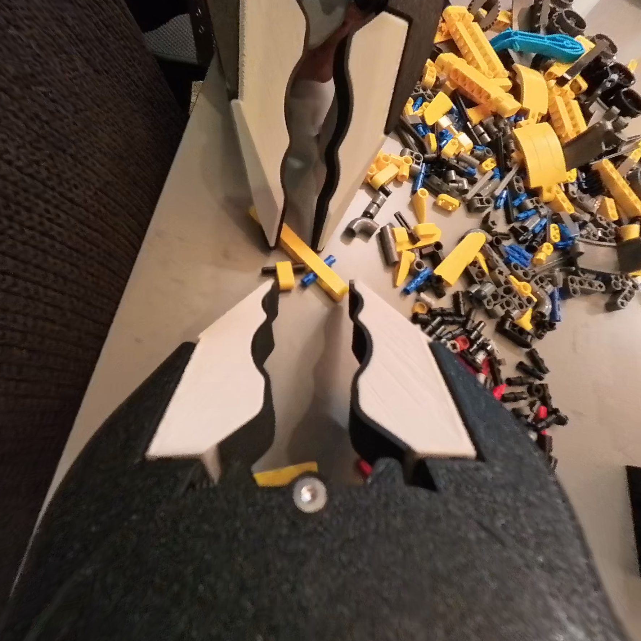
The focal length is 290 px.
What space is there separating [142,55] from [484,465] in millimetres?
239

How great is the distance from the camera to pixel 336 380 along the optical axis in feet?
0.494

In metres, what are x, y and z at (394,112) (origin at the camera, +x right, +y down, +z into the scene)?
(0.034, -0.096, 0.131)

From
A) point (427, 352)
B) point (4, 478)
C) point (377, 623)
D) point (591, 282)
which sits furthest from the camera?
point (591, 282)

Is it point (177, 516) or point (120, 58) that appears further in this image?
point (120, 58)

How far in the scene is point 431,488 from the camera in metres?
0.062

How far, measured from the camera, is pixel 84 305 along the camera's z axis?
121 mm

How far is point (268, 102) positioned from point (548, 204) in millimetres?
229

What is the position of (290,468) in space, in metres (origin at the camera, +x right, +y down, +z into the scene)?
(-0.013, 0.067, 0.133)

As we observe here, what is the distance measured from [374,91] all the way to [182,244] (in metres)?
0.116

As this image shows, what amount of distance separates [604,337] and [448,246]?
128 millimetres

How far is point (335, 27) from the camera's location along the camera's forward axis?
0.434 feet

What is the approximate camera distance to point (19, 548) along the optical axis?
0.120 m

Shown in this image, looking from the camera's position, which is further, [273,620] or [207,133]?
[207,133]

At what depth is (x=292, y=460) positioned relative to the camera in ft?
0.445

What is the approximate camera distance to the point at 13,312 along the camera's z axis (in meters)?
0.099

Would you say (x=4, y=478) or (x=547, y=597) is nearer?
(x=547, y=597)

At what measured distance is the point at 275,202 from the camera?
0.136 meters

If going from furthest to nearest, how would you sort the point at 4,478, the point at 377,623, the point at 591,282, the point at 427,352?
the point at 591,282
the point at 4,478
the point at 427,352
the point at 377,623

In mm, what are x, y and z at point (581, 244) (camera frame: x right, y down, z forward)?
(178, -52, 198)

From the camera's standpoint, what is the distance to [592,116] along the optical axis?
0.840 feet

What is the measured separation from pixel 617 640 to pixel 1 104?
194mm

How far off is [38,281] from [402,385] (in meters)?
0.132
